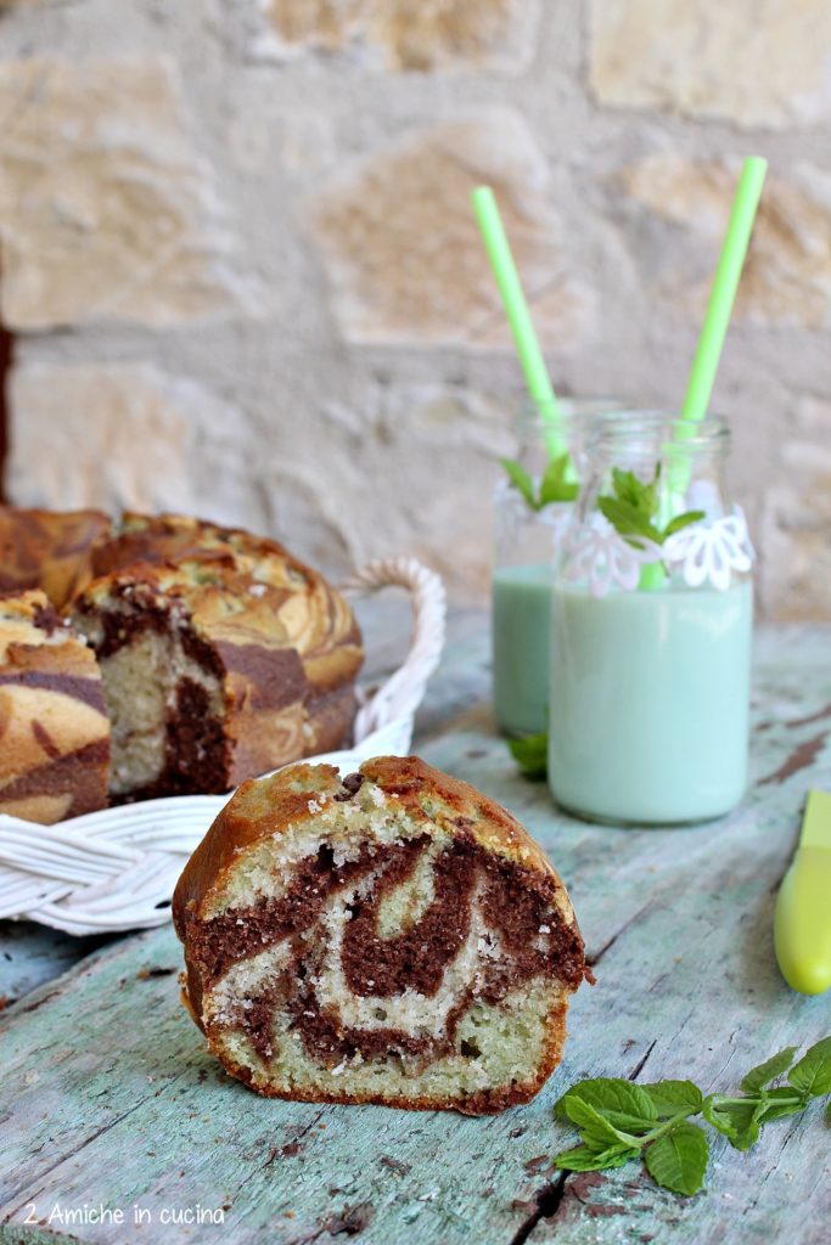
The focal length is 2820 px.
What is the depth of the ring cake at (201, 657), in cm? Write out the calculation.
Edges: (76, 630), (360, 630)
Actual size ≈ 8.9 cm
Size in pixels = 360 - 76 = 284 px
Depth = focal length * actual size / size in pixels = 2820 * 8.9 / 284 = 88.4 cm
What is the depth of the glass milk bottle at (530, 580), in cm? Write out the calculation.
Edges: (578, 400), (502, 735)
Actual size ≈ 12.1 cm
Size in pixels = sqrt((578 - 502)^2 + (735 - 400)^2) = 344 px
Depth = focal length * actual size / size in pixels = 2820 * 12.1 / 344 = 99.2 cm
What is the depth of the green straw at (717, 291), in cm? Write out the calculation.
Edges: (757, 157), (691, 425)
Actual size ≈ 8.9 cm
Size in pixels = sqrt((757 - 691)^2 + (425 - 157)^2) = 276 px
Depth = focal length * actual size / size in pixels = 2820 * 8.9 / 276 = 90.9 cm
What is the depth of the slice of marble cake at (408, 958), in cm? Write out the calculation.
Edges: (177, 935), (581, 935)
Actual size ≈ 10.8 cm
Size in pixels = 581 - 177 = 404 px
Depth = focal length * actual size / size in pixels = 2820 * 10.8 / 404 = 75.4 cm
